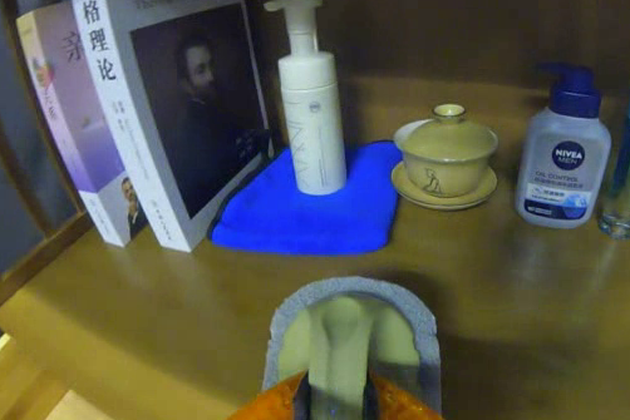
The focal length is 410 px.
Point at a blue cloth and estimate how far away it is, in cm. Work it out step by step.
Pixel: (284, 222)
Edges: (230, 198), (397, 198)
Apparent size = 397 - 230 = 167 px
True size ≈ 13.4 cm
Distance from the camera = focal length * true size / apparent size = 410 * 13.4 / 167 = 32.9 cm
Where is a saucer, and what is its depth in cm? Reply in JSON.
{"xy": [446, 203], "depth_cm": 31.6}
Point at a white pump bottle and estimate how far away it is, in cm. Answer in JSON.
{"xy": [306, 69], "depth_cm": 28.3}
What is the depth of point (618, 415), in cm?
15.9
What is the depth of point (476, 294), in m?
0.251
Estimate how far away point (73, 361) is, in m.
0.223
